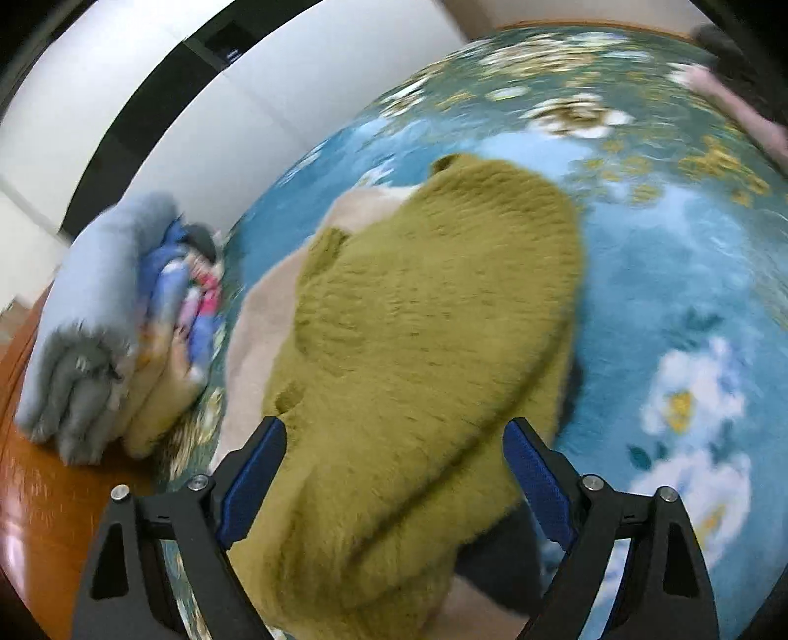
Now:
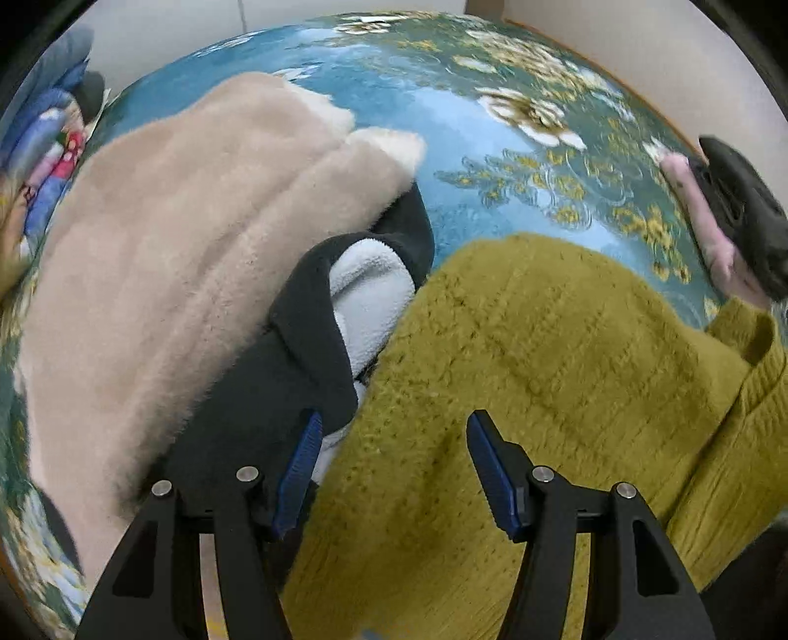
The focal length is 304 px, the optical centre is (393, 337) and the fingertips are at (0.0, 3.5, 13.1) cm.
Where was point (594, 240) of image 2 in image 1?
[674, 203]
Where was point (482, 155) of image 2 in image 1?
[559, 178]
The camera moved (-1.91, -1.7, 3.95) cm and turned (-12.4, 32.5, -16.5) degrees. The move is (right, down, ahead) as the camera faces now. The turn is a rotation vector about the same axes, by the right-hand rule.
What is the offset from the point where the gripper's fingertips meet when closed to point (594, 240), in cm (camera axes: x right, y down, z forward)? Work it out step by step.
In image 1: (674, 203)
Lens distortion: too large to triangulate
Depth ≈ 22.9 cm
Right of the camera ≈ 19.0 cm
Down from the camera ≈ -9.2 cm
From the fingertips = (right, down, depth) - fingertips = (19.0, -9.2, 22.9) - (0.0, 3.5, 13.1) = (19.0, -12.7, 9.8) cm
Between the fingers? no
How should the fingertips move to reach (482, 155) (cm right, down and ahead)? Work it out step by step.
In image 1: (559, 178)
Lens distortion: too large to triangulate
Depth ≈ 25.5 cm
Right of the camera ≈ 9.0 cm
Down from the camera ≈ -18.3 cm
From the fingertips = (right, down, depth) - fingertips = (9.0, -18.3, 25.5) - (0.0, 3.5, 13.1) = (9.0, -21.8, 12.4) cm
Between the fingers? no
